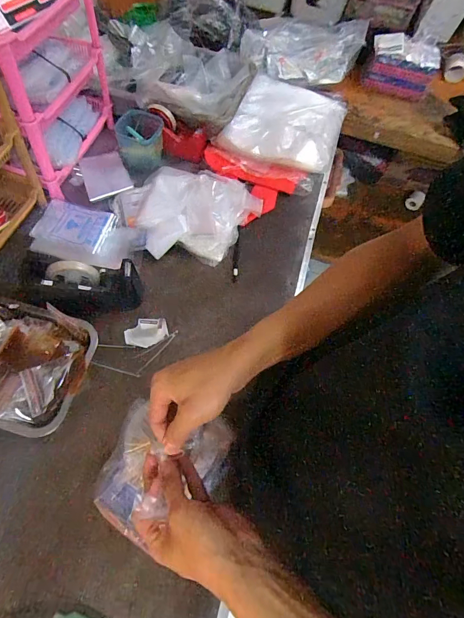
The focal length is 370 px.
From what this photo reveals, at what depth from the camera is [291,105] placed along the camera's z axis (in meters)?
0.965

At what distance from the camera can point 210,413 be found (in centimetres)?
39.2

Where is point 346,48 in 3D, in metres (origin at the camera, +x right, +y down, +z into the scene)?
(0.320, -0.743, 0.987)

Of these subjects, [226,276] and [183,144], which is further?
[183,144]

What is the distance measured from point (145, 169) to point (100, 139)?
0.192 meters

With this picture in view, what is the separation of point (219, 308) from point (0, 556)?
1.634 ft

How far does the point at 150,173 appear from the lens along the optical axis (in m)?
0.825

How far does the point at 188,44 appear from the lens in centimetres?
94.5

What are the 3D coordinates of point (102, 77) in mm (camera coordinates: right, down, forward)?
(-314, -562, 804)

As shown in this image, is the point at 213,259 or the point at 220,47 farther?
the point at 220,47

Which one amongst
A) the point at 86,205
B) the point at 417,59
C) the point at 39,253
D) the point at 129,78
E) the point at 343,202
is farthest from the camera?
the point at 343,202

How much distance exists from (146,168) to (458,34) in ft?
4.221

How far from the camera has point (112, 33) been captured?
34.47 inches

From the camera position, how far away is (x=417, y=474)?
1.581 ft

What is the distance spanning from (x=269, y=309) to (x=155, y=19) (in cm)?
85.2

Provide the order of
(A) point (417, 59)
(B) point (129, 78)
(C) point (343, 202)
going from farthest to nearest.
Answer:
(C) point (343, 202) > (A) point (417, 59) > (B) point (129, 78)

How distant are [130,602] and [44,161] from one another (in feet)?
2.533

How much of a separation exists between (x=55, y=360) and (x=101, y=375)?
7.8cm

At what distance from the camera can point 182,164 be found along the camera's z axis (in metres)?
0.855

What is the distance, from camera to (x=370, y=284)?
47.2 cm

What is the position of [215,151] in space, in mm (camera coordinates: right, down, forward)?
(-44, -396, 866)

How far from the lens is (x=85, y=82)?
777mm

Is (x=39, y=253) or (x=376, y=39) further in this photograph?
(x=376, y=39)
